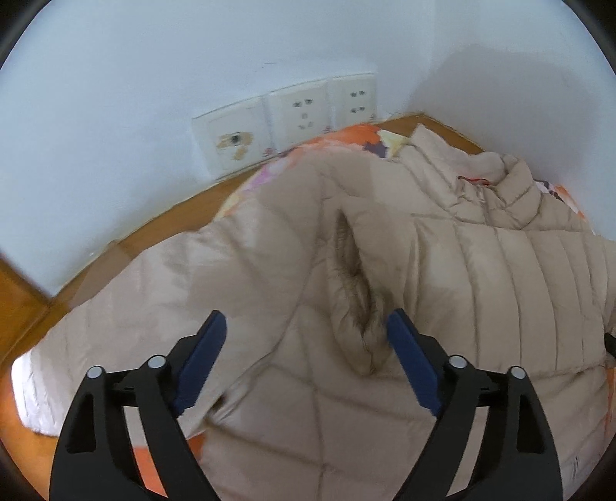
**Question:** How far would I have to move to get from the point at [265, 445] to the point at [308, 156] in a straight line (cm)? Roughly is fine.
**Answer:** 24

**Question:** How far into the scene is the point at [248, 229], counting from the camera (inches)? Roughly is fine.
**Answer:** 7

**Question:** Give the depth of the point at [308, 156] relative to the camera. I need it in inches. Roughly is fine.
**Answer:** 9

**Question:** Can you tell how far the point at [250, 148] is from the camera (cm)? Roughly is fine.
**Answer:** 27

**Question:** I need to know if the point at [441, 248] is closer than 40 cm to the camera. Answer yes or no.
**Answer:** Yes.

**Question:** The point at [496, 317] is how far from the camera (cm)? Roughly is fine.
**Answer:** 13

